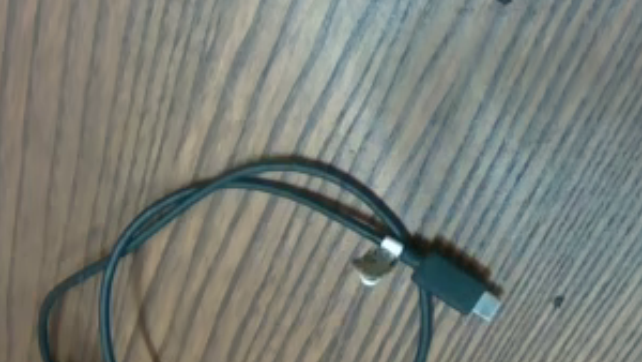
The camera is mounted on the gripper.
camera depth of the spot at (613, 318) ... 19.8 centimeters
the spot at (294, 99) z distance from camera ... 21.1 centimeters
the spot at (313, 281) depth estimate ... 23.0 centimeters
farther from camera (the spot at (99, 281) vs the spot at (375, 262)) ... the spot at (99, 281)
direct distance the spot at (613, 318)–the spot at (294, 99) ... 11.6 centimeters
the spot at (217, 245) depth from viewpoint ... 23.8 centimeters
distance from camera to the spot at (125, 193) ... 24.4 centimeters
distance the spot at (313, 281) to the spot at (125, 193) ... 7.2 centimeters
